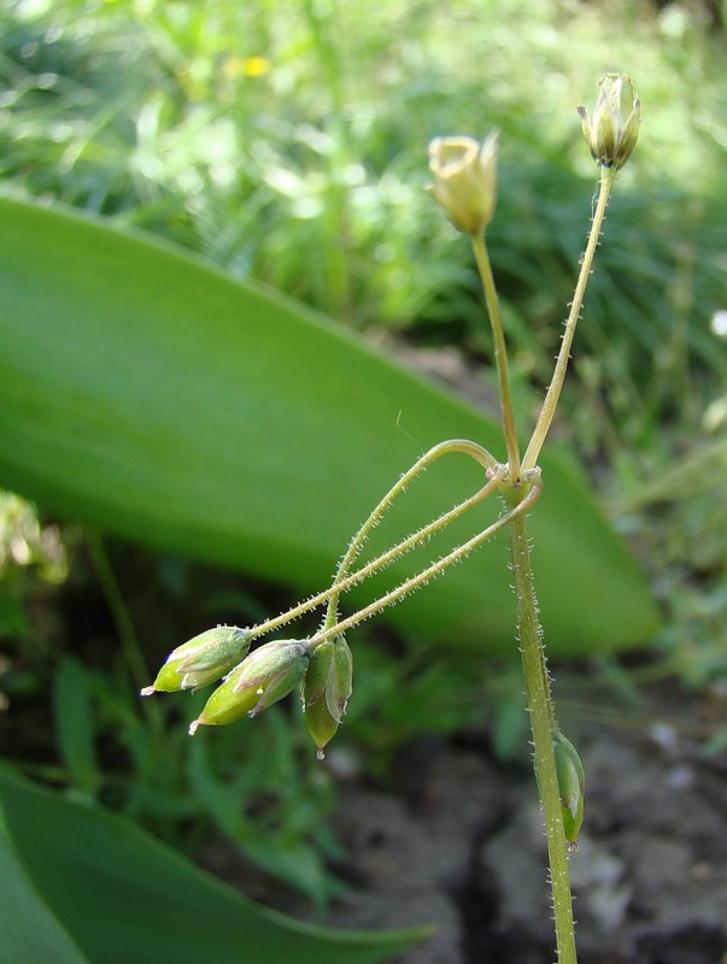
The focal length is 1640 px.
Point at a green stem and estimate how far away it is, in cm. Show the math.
Location: (570, 324)
Edge pixels: (527, 469), (611, 168)
Apparent size = sqrt((611 - 527)^2 + (469 - 168)^2) = 313 px
Real size ≈ 1.3 cm
Depth = focal length * real size / apparent size = 1640 * 1.3 / 313 = 6.8 cm
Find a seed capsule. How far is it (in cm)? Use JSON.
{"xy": [256, 682], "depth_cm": 7.0}
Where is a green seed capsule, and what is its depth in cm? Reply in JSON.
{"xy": [569, 787], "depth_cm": 7.2}
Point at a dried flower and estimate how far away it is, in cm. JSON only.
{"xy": [465, 180], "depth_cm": 6.2}
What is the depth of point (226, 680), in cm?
7.1
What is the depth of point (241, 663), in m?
0.07
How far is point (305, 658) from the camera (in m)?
0.07
